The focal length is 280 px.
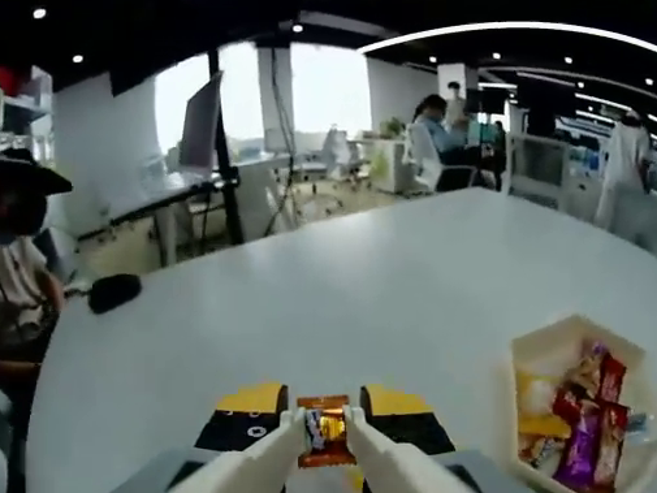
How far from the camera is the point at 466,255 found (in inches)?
16.04

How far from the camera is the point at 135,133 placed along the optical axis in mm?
3015

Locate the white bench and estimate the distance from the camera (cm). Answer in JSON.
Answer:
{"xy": [400, 288], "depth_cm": 33.9}

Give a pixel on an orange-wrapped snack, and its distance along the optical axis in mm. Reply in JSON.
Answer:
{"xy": [324, 429], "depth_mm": 101}

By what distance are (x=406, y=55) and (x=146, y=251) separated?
601.6 cm

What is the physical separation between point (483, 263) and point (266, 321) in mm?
329

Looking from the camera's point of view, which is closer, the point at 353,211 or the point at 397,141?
the point at 353,211

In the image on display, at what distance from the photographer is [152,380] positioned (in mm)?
205

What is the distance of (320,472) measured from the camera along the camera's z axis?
0.138 metres

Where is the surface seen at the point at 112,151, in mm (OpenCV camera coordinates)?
(-3066, -1401, 2873)

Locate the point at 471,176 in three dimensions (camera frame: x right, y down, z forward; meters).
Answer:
(1.107, -0.554, 1.891)

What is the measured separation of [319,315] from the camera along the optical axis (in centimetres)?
29.8

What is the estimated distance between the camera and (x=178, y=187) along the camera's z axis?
1.720 feet

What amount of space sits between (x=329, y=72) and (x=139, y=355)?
17.725 ft

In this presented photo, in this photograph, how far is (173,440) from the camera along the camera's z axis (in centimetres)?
15.1

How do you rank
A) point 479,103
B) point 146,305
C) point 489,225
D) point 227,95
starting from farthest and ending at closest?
1. point 227,95
2. point 479,103
3. point 489,225
4. point 146,305

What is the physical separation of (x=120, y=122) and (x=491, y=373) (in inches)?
177.36

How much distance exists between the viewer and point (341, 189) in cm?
407.8

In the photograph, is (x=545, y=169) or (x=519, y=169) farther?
(x=519, y=169)
